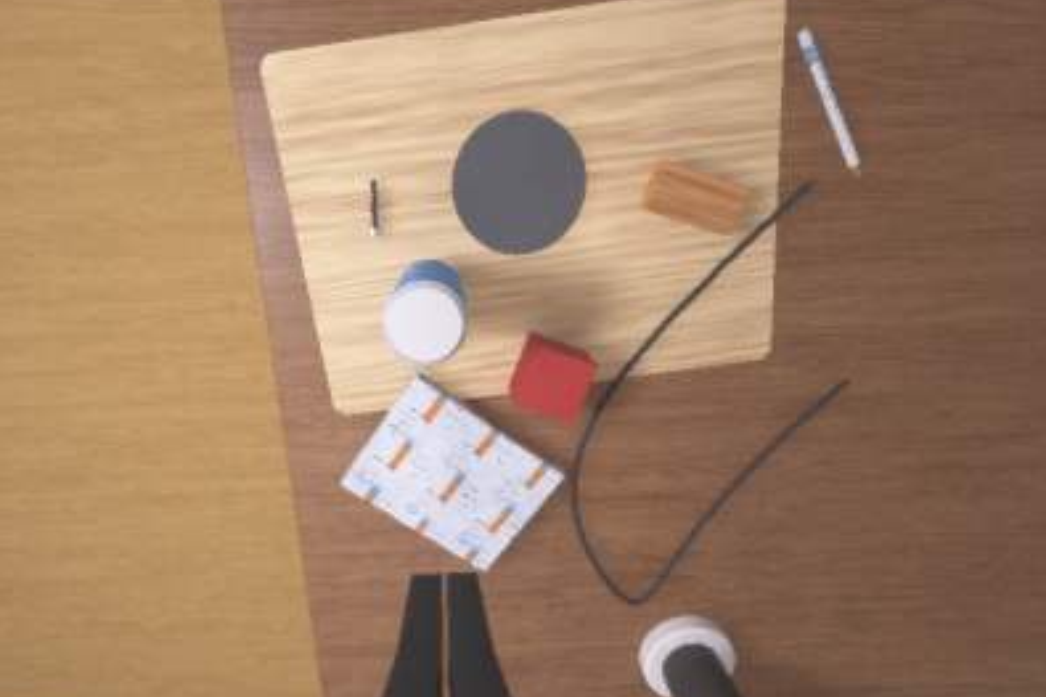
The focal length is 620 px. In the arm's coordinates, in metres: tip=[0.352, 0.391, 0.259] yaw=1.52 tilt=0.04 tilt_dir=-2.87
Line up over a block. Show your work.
Block: at (552, 377)
Spot straight below the gripper: (445, 348)
Gap right in the image: about 0.081 m
Gap up in the image: about -0.043 m
Image right, in the arm's axes = (cos(yaw), sin(yaw)) = (cos(1.52), sin(1.52)) = (0.051, 0.999)
Image up, in the arm's axes = (-sin(yaw), cos(yaw)) = (-0.999, 0.051)
Move = gap right * image right + gap up * image up = 0.081 * (0.051, 0.999) + (-0.043) * (-0.999, 0.051) = (0.047, 0.079) m
New position = tip + move = (0.352, 0.391) + (0.047, 0.079) = (0.399, 0.470) m
Length of the move = sqrt(0.047^2 + 0.079^2) = 0.092 m
Lined up already (within 0.02 m)? 0.092 >= 0.02, so no
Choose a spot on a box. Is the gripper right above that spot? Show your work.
Box: at (451, 473)
Spot straight below the gripper: (445, 348)
Gap right in the image: about 0.004 m
Gap up in the image: about -0.138 m
Image right, in the arm's axes = (cos(yaw), sin(yaw)) = (cos(1.52), sin(1.52)) = (0.051, 0.999)
Image up, in the arm's axes = (-sin(yaw), cos(yaw)) = (-0.999, 0.051)
Move = gap right * image right + gap up * image up = 0.004 * (0.051, 0.999) + (-0.138) * (-0.999, 0.051) = (0.138, -0.003) m
New position = tip + move = (0.352, 0.391) + (0.138, -0.003) = (0.490, 0.388) m
Length of the move = sqrt(0.138^2 + (-0.003)^2) = 0.138 m
Lined up (within 0.02 m)? 0.138 >= 0.02, so no
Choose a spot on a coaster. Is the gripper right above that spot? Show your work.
Coaster: at (520, 181)
Spot straight below the gripper: (445, 348)
Gap right in the image: about 0.057 m
Gap up in the image: about 0.098 m
Image right, in the arm's axes = (cos(yaw), sin(yaw)) = (cos(1.52), sin(1.52)) = (0.051, 0.999)
Image up, in the arm's axes = (-sin(yaw), cos(yaw)) = (-0.999, 0.051)
Move = gap right * image right + gap up * image up = 0.057 * (0.051, 0.999) + 0.098 * (-0.999, 0.051) = (-0.095, 0.062) m
New position = tip + move = (0.352, 0.391) + (-0.095, 0.062) = (0.257, 0.453) m
Length of the move = sqrt((-0.095)^2 + 0.062^2) = 0.113 m
Lined up (within 0.02 m)? 0.113 >= 0.02, so no
